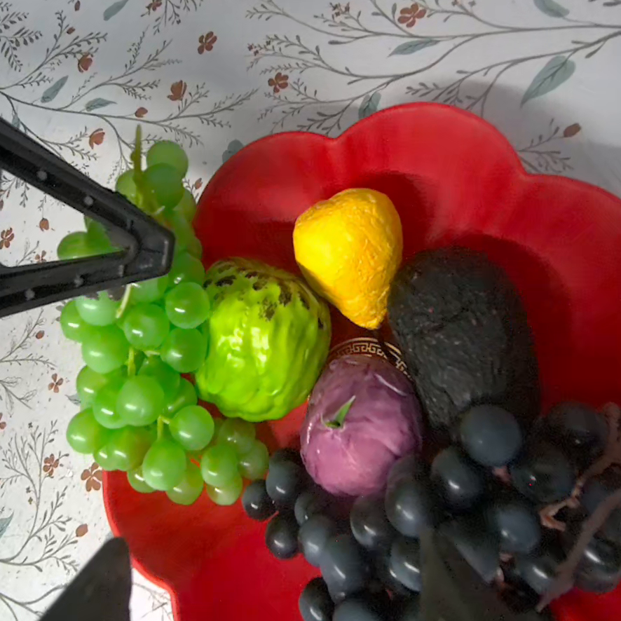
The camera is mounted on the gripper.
To slip past the red flower-shaped fruit bowl at pixel (x=580, y=251) without contact, should the gripper travel along the left or right part of the frame? Answer in JSON.
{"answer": "left"}
Suppose the photo fades out column by column, beginning on the left. Is the black avocado gone before the middle of the picture? Answer in JSON.
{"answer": "no"}
With x increasing to the right across the image, is the x-coordinate of the black avocado less than that of the bright green bumpy fruit at pixel (x=268, y=322)? Answer in JSON.
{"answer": "no"}
